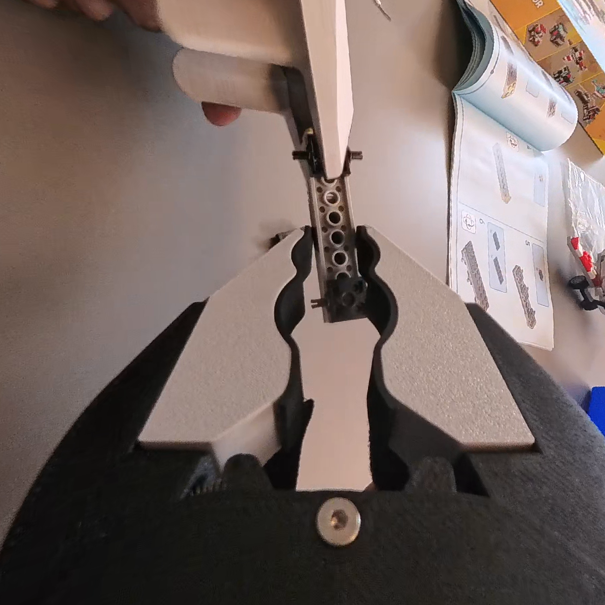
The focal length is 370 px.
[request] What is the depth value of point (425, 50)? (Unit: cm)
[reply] 27.5 cm
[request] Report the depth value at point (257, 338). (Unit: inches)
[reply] 3.4 in
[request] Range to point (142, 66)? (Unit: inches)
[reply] 6.9 in
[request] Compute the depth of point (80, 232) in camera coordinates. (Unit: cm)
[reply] 15.8 cm
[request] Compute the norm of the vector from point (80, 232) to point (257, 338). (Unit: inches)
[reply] 4.4 in
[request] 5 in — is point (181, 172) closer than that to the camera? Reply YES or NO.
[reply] NO
